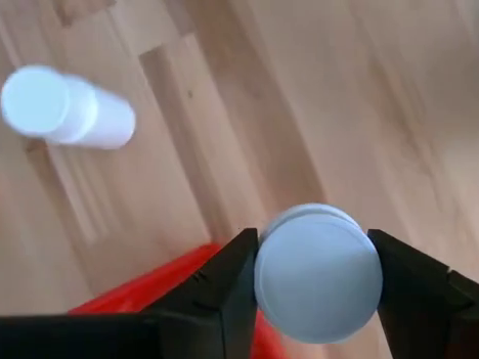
> Would it be incorrect to say the white bottle at x=60, y=110 sits farther from the lens than the white cap at x=317, y=262?
no
> When passing the white cap at x=317, y=262 over to the white bottle at x=60, y=110, does the object travel rightward in the photo?
no
> If a fog effect that thickens with distance were added to this image, which of the white bottle at x=60, y=110 or the white cap at x=317, y=262 would look more washed out?
the white bottle
> If the photo were cut along a vertical line running between the white cap at x=317, y=262 and the white bottle at x=60, y=110, which piece would hold the white bottle at x=60, y=110, the left or right one?
left
